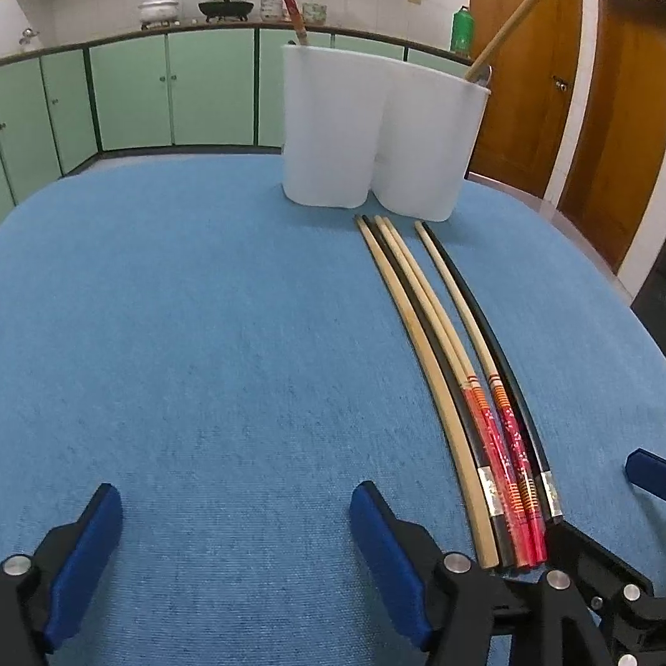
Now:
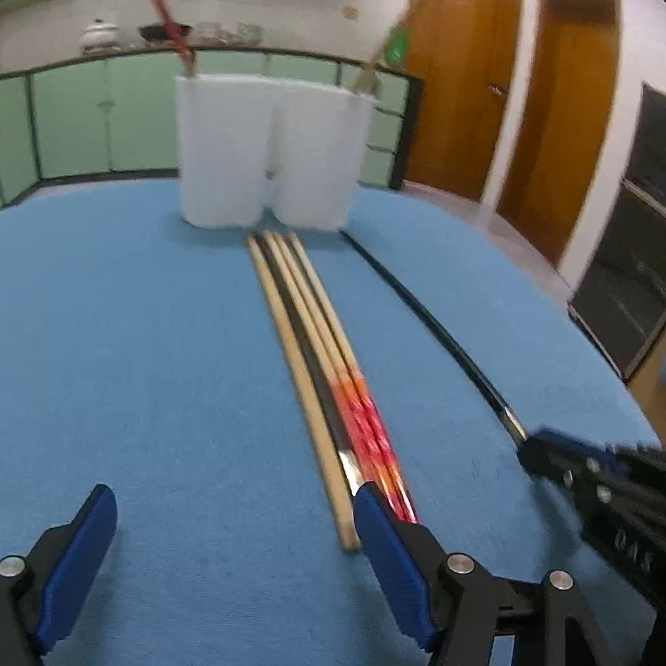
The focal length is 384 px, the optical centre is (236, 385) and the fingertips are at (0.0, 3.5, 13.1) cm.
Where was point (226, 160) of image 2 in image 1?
[336, 139]
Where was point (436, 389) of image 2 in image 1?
[550, 400]
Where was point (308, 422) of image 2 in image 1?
[445, 428]
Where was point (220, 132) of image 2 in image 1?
[334, 108]
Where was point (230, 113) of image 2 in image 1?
[345, 88]
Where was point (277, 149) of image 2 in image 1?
[389, 132]
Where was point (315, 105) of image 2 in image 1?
[430, 89]
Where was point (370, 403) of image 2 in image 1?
[507, 412]
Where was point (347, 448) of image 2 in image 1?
[482, 459]
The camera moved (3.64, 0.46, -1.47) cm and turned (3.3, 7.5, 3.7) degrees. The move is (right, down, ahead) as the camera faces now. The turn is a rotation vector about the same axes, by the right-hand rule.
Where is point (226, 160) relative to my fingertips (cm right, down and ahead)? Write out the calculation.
Match in image 1: (336, 139)
Lens distortion: too large to triangulate
Depth ≈ 24.4 cm
Right of the camera ≈ -0.7 cm
Down from the camera ≈ -16.3 cm
Offset = (right, down, depth) - fingertips = (-0.7, -16.3, 24.4) - (0.0, 3.5, 13.1) = (-0.7, -19.8, 11.3) cm
Between the fingers? no
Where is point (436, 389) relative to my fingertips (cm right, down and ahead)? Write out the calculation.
Match in image 1: (550, 400)
Lens distortion: too large to triangulate
Depth ≈ 18.2 cm
Right of the camera ≈ 10.6 cm
Down from the camera ≈ 0.2 cm
Offset = (right, down, depth) - fingertips = (10.6, 0.2, 18.2) - (0.0, 3.5, 13.1) = (10.6, -3.3, 5.1) cm
Between the fingers? no
